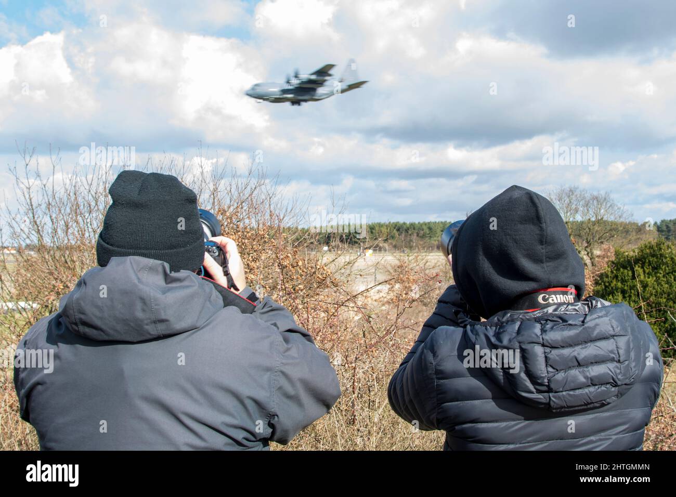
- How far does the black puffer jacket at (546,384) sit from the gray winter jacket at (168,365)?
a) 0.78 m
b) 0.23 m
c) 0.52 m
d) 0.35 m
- a) 0.78 m
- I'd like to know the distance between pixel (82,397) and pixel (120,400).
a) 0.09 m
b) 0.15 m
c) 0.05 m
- a) 0.09 m
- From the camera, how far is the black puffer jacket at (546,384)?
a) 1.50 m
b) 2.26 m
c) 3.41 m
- a) 1.50 m
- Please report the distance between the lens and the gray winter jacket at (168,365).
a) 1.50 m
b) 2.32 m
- a) 1.50 m
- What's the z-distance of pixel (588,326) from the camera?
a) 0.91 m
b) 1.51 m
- b) 1.51 m
